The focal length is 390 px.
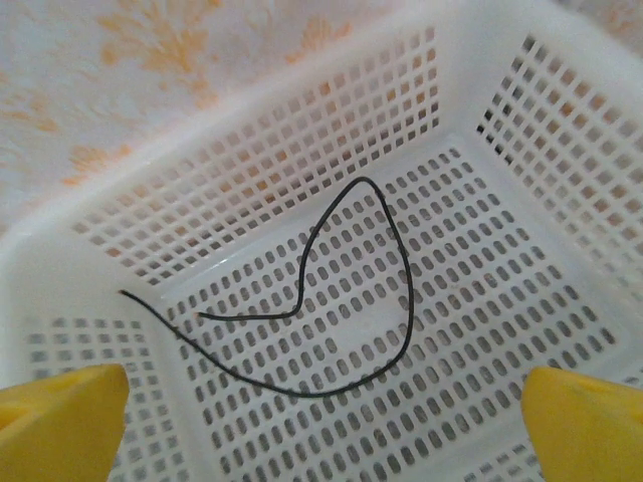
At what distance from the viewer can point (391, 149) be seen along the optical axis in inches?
11.63

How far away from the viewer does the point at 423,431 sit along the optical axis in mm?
237

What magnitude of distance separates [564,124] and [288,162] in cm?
16.8

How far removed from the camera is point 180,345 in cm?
28.0

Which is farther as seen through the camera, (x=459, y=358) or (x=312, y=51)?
(x=459, y=358)

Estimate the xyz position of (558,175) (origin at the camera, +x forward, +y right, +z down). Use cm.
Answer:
(24.2, 14.4, -3.9)

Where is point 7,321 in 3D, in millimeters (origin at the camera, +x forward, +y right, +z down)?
(201, -164, 44)

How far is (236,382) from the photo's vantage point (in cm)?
26.5

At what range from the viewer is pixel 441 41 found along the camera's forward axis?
243 millimetres

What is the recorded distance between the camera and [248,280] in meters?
0.288

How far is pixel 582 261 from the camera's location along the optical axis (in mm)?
248

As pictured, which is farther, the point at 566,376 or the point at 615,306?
the point at 615,306

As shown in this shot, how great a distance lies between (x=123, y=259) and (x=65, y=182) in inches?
2.51

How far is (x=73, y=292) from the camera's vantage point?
0.240 meters

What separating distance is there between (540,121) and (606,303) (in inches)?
4.75

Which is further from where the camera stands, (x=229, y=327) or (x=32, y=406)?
(x=229, y=327)

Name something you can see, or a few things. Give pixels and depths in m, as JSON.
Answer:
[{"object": "white basket", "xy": [301, 201], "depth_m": 0.295}]

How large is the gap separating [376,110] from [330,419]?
0.669 feet
